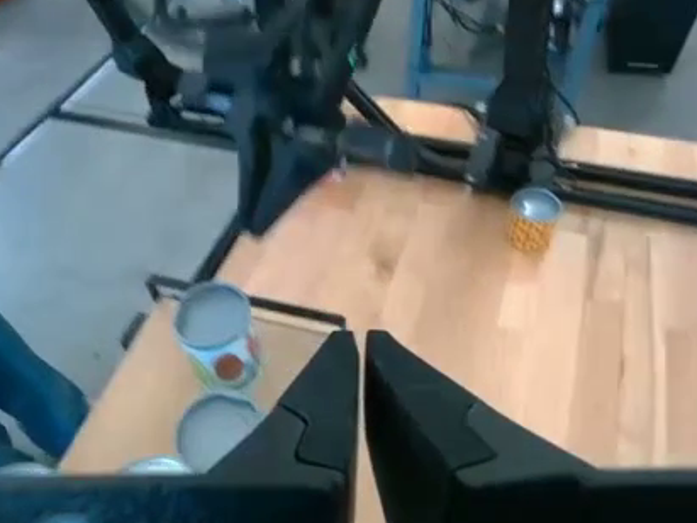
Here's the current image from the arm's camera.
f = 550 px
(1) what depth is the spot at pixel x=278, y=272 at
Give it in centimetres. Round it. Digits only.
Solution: 77
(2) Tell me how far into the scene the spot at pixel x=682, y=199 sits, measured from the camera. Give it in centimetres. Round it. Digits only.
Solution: 83
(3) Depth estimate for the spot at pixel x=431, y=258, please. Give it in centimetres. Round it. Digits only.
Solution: 78
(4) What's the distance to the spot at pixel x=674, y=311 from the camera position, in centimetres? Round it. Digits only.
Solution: 71
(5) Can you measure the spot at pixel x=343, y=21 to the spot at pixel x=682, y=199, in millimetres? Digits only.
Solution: 682
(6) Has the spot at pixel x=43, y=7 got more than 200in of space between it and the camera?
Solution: no
